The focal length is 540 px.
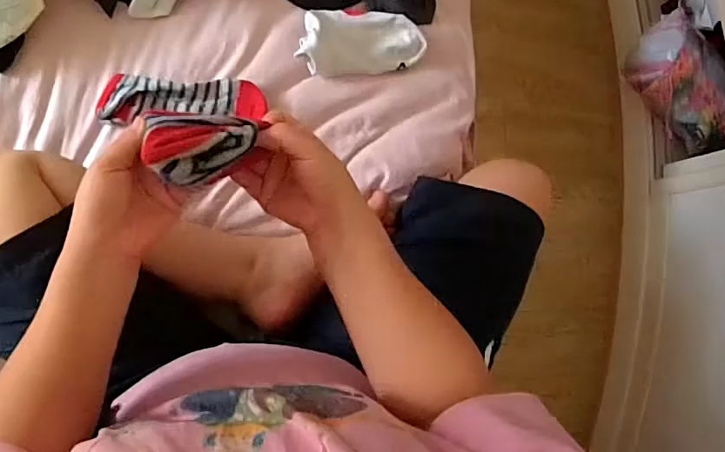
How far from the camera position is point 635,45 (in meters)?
1.101

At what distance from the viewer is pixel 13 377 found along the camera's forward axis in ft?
1.034

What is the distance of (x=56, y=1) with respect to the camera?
54.5 centimetres

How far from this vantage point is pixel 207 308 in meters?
0.589

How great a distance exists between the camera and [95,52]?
1.874 feet

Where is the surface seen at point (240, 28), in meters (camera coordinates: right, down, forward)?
(-0.141, -0.238, 0.600)

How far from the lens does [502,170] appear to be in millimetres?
677

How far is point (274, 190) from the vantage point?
1.466ft

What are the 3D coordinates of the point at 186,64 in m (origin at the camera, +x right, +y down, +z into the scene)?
(-0.203, -0.191, 0.583)

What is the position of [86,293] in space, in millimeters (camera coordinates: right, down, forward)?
(-187, 53, 335)

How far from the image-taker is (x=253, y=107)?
0.600m

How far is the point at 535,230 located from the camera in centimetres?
63.9
